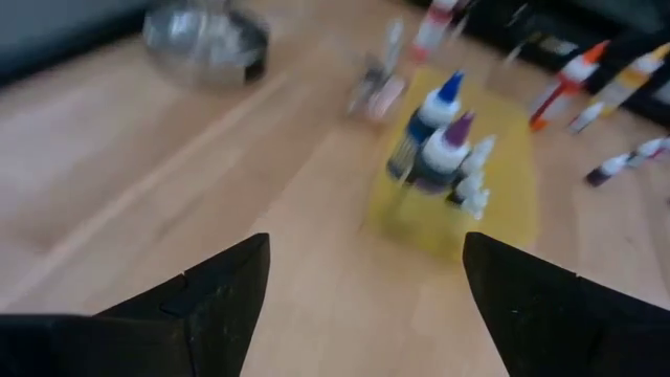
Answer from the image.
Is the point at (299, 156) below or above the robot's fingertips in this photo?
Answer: Above
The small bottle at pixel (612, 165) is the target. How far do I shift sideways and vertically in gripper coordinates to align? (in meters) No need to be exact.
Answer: Right: 0.32 m, down: 0.05 m
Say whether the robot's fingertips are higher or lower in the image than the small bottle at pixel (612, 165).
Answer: Lower
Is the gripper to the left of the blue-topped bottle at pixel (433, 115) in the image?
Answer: Yes
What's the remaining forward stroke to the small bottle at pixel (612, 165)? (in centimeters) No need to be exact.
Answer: Approx. 29 cm
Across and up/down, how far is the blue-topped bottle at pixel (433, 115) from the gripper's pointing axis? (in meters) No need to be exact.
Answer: Right: 0.06 m, up: 0.02 m
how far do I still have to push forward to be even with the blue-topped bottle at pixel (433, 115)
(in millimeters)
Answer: Approx. 171 mm
